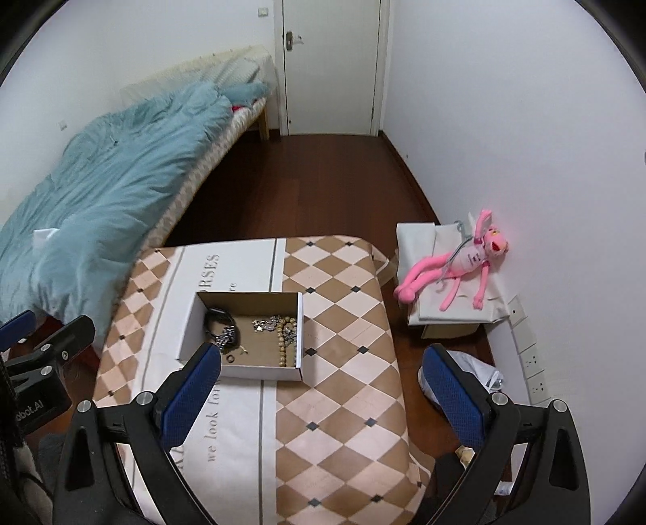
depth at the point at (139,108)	1.10 m
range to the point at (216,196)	1.42 m
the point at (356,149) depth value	1.85 m
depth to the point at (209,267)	0.49 m
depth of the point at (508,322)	0.63 m
